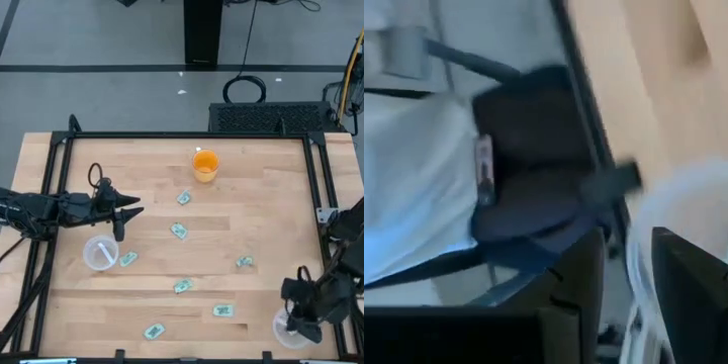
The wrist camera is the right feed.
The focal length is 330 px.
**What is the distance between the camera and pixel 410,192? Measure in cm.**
Close to 55.5 centimeters.

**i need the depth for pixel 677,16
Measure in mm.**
Roughly 199 millimeters.

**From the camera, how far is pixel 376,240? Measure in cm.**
Its depth is about 52.4 centimeters.

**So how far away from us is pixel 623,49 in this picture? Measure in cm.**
About 23.2 centimeters.

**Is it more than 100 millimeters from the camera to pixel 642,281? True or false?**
true

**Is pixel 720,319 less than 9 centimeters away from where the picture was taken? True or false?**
true

